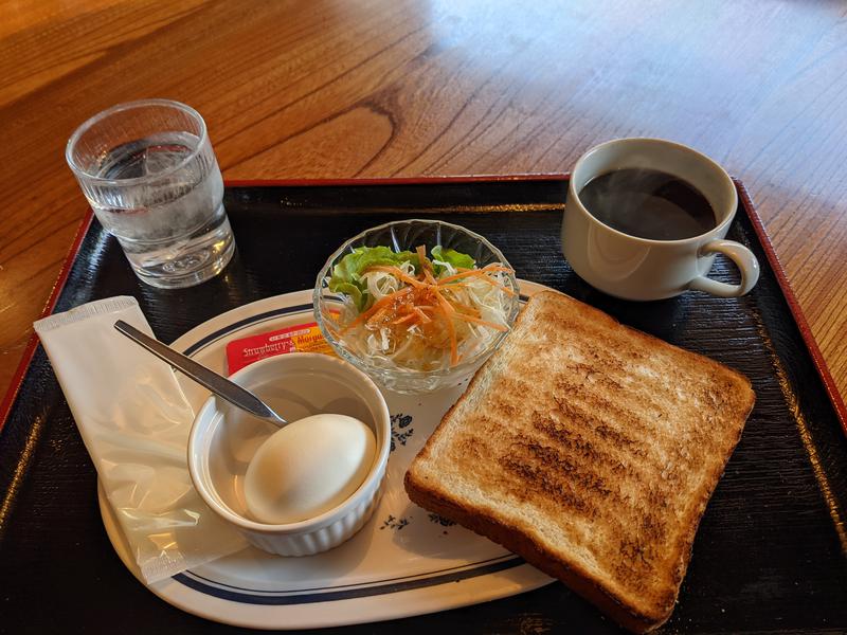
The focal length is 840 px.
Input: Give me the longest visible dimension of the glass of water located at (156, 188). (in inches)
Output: 4.1
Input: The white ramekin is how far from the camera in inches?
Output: 15.2
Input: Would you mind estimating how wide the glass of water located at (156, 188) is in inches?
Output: 2.7
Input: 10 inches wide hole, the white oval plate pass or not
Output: Yes.
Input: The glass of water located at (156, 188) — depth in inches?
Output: 16.7
